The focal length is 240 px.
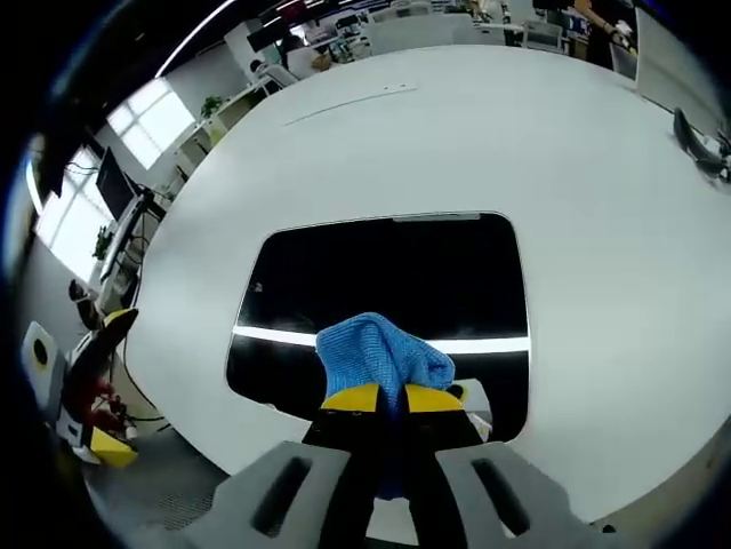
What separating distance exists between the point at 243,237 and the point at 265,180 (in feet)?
0.358

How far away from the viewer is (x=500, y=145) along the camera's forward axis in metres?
0.206

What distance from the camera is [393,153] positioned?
242 millimetres

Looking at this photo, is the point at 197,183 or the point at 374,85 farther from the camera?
the point at 197,183

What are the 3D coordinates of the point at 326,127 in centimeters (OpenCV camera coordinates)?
(-8.6, -25.2, 33.6)

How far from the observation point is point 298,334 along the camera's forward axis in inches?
6.55

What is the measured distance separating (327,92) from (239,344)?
2.022ft

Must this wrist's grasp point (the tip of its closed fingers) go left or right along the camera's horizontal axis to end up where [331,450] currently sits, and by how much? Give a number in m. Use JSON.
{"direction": "left", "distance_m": 0.025}

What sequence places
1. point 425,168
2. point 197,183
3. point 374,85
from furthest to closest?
point 197,183, point 374,85, point 425,168

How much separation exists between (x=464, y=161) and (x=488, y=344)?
17.5 cm

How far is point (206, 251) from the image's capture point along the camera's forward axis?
0.275 m

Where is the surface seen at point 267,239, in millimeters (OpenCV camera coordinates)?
(-114, -40, 228)

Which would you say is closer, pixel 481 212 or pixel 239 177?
pixel 481 212

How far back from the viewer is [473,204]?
7.07 inches

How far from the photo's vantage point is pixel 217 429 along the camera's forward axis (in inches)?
5.88

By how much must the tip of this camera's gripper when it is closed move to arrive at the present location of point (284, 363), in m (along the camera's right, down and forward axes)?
(-0.079, 0.006, 0.031)

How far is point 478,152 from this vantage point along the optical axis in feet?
0.683

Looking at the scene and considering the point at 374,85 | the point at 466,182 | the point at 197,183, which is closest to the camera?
the point at 466,182

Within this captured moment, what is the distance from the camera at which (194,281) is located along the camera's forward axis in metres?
0.252

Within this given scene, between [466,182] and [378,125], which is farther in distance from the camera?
[378,125]

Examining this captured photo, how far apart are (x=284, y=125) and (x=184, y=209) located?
1.008ft

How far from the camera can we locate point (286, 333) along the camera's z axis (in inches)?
6.69

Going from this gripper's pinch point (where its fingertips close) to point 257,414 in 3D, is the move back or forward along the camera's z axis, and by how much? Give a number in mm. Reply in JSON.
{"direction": "forward", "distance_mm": 19}

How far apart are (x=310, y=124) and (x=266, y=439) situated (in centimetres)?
47.7

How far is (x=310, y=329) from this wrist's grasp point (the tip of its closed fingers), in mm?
73

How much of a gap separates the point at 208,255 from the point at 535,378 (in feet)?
1.214

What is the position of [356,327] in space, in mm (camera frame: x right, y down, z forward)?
(-11, 26, 124)
